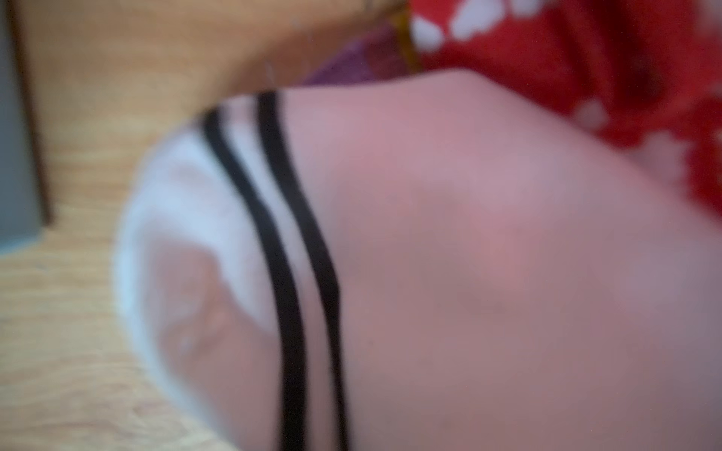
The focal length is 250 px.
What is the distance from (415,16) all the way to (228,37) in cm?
5.4

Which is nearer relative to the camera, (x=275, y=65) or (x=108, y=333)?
(x=275, y=65)

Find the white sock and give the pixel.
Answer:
[468,234]

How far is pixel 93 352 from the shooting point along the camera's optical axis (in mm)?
101

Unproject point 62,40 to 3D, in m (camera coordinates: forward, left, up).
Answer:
(0.076, 0.087, 0.050)

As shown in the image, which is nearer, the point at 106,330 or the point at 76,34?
the point at 76,34

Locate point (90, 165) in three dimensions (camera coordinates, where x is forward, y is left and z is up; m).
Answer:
(0.084, 0.087, 0.017)

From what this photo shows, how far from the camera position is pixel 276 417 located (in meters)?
0.068

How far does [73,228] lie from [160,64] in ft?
0.209

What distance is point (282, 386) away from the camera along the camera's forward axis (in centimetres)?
6.8

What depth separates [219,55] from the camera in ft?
0.247

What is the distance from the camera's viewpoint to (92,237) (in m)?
0.090

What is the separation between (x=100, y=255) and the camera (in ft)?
0.300

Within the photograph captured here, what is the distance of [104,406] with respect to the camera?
0.108 m

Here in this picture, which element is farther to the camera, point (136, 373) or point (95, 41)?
point (136, 373)

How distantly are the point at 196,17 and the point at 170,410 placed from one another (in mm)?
138

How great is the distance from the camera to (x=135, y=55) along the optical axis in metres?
0.076
